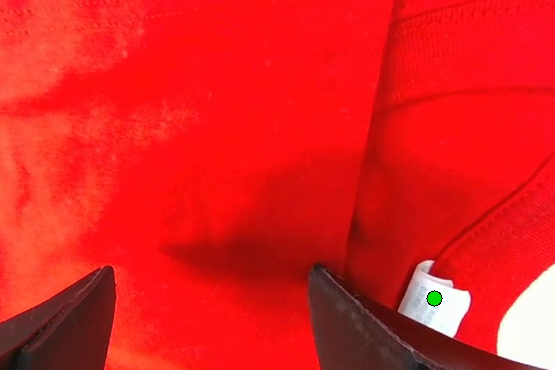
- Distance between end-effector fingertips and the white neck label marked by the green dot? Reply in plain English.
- Something like 6.9 cm.
